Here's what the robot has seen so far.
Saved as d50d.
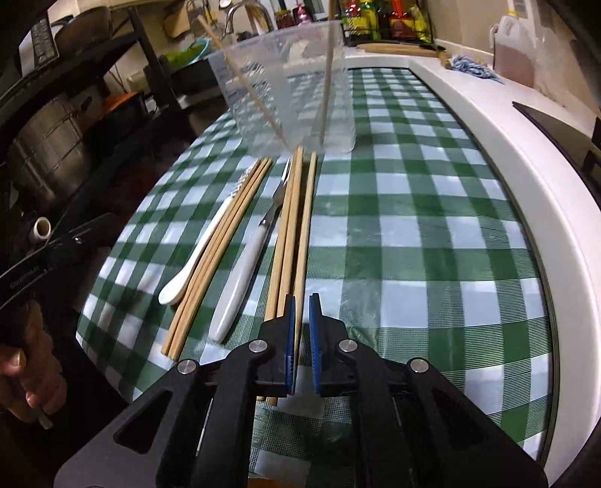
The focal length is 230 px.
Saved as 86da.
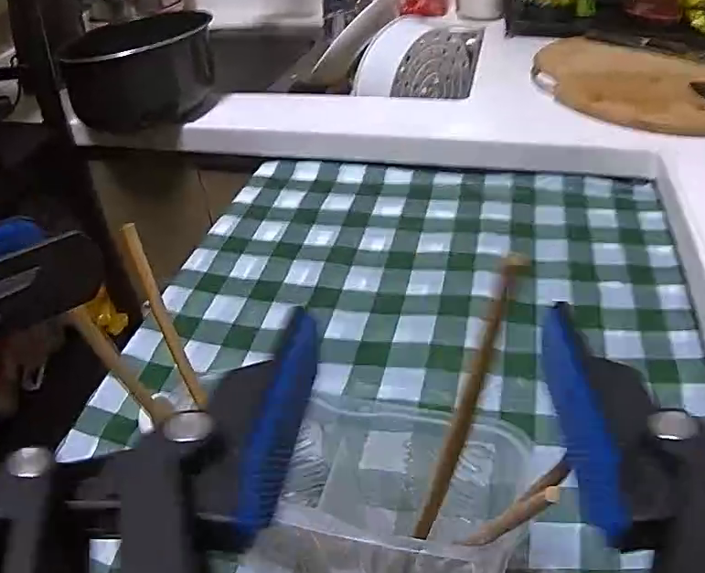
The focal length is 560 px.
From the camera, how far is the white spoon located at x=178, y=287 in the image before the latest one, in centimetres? Estimated at 16.8 centimeters.
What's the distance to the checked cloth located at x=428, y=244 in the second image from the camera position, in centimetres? Around 54.3 centimeters.
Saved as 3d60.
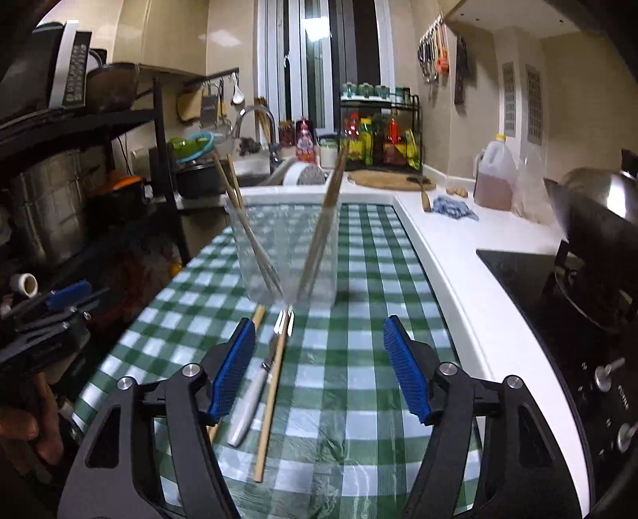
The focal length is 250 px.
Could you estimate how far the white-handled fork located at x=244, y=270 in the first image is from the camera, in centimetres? Estimated at 16.5 centimeters.
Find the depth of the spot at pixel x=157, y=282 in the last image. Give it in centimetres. It's 85.7 centimeters away.
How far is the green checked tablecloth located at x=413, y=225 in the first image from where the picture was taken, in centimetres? About 16.5 centimeters.
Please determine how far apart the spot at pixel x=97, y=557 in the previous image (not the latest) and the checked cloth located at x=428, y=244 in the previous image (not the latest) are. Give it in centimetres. About 40.5 centimeters.
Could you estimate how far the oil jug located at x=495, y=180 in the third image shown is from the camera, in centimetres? Somewhere near 58.2 centimeters.
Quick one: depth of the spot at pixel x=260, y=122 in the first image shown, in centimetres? Looks like 24.4 centimeters.
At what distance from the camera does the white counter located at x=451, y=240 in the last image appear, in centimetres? Estimated at 42.7 centimeters.
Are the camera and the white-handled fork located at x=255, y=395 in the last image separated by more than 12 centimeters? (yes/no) Yes
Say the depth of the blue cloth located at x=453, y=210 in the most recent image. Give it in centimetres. 54.2 centimeters or so.
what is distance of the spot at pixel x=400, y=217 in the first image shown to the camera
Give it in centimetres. 17.3 centimeters, roughly.
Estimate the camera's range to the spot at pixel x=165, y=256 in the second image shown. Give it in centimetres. I'd estimate 88.2 centimeters.
